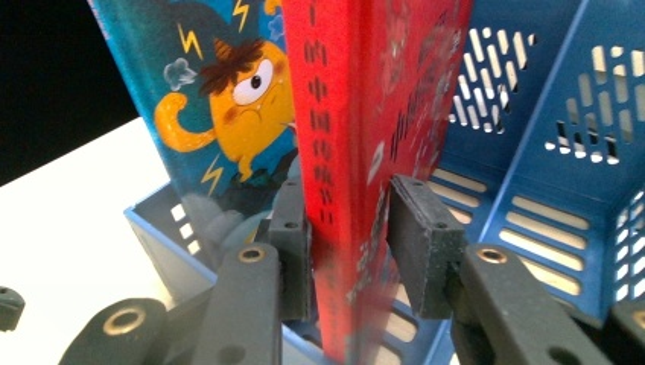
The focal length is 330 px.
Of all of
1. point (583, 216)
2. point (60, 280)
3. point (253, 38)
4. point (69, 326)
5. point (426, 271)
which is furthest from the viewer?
point (583, 216)

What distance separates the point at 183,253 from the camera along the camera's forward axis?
0.159m

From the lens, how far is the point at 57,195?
1.072 feet

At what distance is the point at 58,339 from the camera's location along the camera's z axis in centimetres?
21.6

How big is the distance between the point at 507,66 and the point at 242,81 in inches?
8.14

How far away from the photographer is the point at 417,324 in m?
0.216

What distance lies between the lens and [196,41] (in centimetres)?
17.3

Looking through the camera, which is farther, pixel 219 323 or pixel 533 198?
pixel 533 198

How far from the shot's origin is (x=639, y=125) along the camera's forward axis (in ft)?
0.756

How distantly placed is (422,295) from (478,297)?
1.9 centimetres

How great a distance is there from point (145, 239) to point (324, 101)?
16.4 cm

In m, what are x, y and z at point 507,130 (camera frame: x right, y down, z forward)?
(0.162, -0.045, 0.287)

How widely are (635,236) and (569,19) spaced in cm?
15.1

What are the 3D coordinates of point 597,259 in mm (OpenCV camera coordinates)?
(207, 58, 247)

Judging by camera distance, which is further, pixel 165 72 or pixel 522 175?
pixel 522 175

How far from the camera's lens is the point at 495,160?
12.13 inches

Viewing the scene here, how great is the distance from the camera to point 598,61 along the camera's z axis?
0.223 meters

